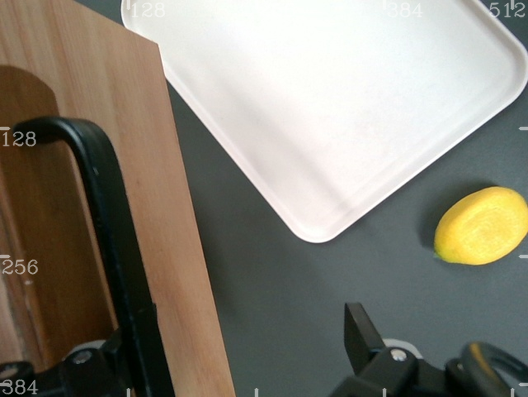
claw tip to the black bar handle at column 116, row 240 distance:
7.3 centimeters
